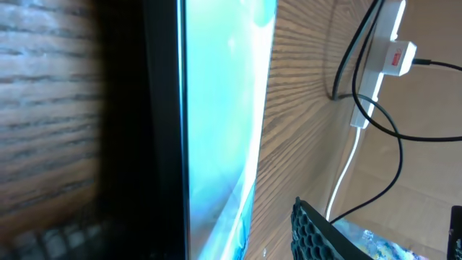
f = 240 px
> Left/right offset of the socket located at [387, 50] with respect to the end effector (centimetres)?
24 centimetres to the right
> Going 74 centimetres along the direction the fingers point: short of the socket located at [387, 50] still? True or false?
False
